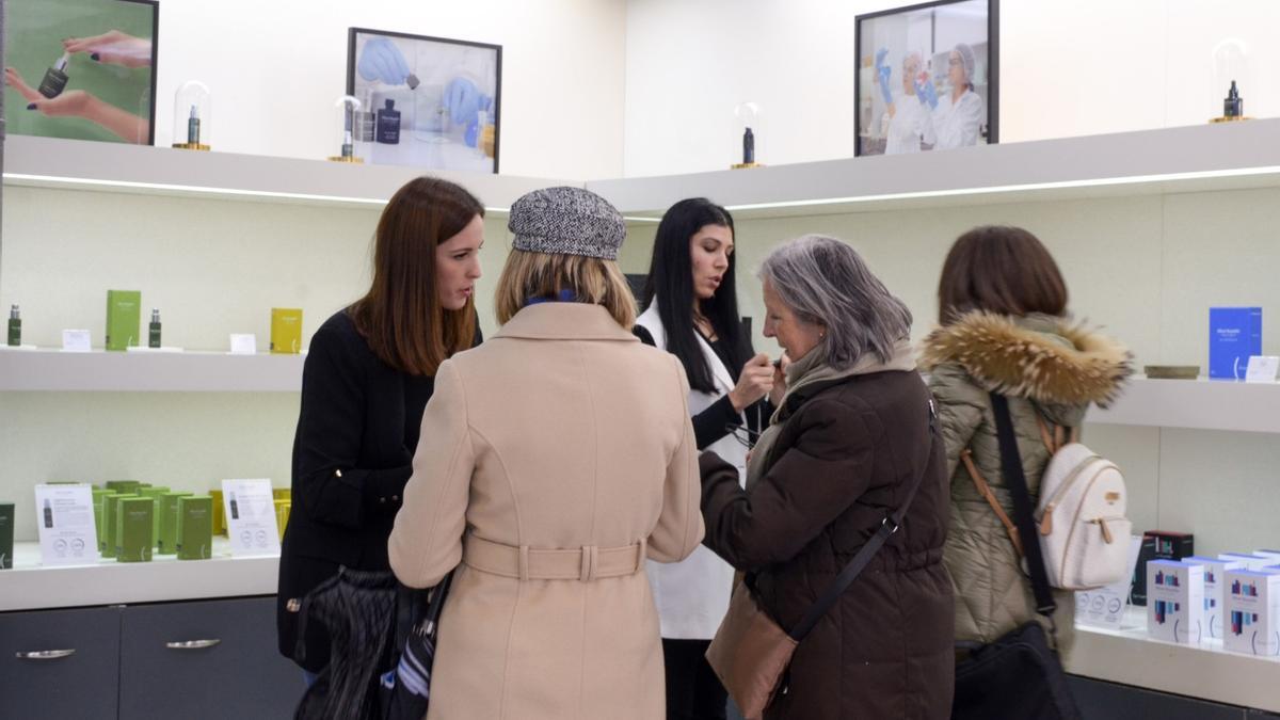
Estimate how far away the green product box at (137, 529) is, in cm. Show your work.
Opposite edges: (136, 496), (134, 562)
Real size ≈ 21.0 cm
Size in the image = √((136 − 134)² + (562 − 496)²) = 66 px
Focal length ≈ 1310 px
Depth = focal length × real size ÷ size in the image = 1310 × 21.0 ÷ 66 = 416.8 cm
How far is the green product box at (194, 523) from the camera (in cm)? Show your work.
Opposite edges: (194, 495), (194, 560)
Real size ≈ 21.0 cm
Size in the image = 560 − 495 = 65 px
Depth = focal length × real size ÷ size in the image = 1310 × 21.0 ÷ 65 = 423.2 cm
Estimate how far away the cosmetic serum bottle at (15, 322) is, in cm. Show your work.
Opposite edges: (15, 304), (14, 346)
Real size ≈ 13.6 cm
Size in the image = √((15 − 14)² + (346 − 304)²) = 42 px
Depth = focal length × real size ÷ size in the image = 1310 × 13.6 ÷ 42 = 424.2 cm
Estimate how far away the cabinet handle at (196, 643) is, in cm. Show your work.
Opposite edges: (165, 646), (219, 643)
Real size ≈ 17.2 cm
Size in the image = √((219 − 165)² + (646 − 643)²) = 54 px
Depth = focal length × real size ÷ size in the image = 1310 × 17.2 ÷ 54 = 417.3 cm
